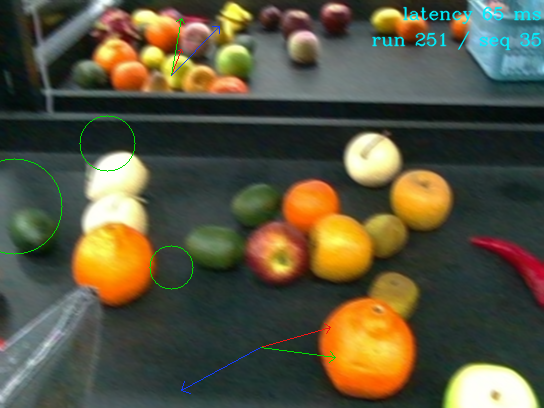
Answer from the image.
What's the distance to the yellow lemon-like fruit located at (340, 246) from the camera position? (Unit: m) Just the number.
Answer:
0.723
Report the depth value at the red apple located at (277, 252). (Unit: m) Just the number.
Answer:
0.719
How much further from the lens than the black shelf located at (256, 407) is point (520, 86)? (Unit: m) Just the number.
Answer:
0.785
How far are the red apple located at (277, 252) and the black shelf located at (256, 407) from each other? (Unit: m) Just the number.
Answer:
0.194
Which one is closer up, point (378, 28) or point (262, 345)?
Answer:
point (262, 345)
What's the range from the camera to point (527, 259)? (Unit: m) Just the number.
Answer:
0.747
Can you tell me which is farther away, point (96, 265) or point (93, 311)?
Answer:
point (96, 265)
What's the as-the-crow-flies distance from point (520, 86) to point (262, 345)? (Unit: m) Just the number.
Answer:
1.046
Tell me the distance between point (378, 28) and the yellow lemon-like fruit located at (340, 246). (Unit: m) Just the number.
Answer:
1.241
